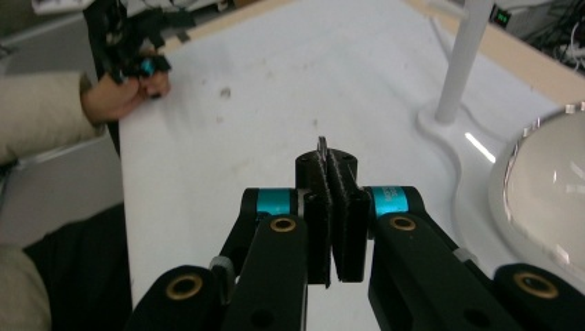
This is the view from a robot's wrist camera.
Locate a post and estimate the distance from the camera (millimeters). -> [462, 55], 264 mm
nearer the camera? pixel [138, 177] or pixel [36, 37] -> Pixel [138, 177]
